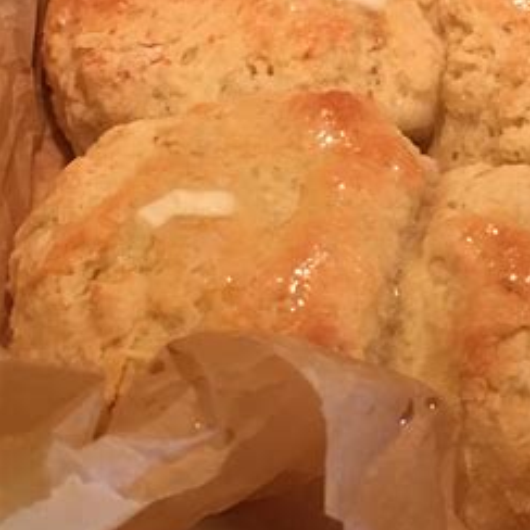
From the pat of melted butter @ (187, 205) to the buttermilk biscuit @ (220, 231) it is 0.9 centimeters.
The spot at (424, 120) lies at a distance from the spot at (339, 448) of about 9.0 centimeters.
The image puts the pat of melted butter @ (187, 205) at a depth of 37.2 centimeters.
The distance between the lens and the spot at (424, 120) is 40.7 centimeters.
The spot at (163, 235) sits 36.7 centimeters from the camera.
